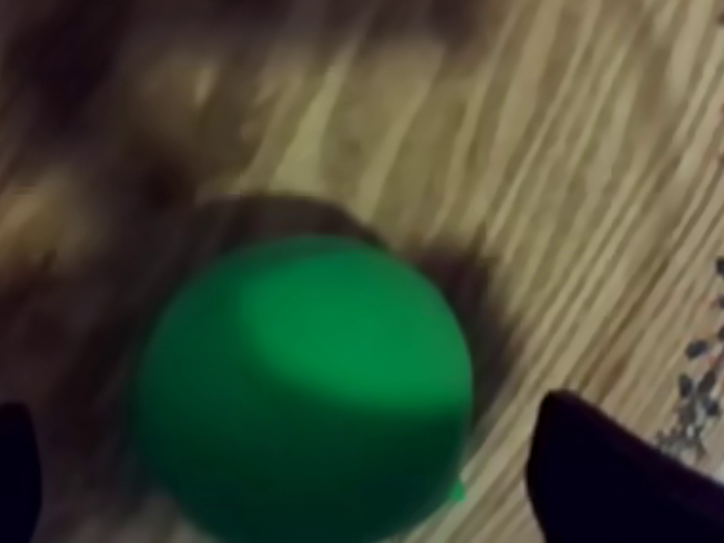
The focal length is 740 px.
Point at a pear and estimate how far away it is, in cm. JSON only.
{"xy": [305, 380], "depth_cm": 13.4}
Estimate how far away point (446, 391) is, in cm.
14.0
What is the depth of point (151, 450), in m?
0.15
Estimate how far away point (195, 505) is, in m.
0.14
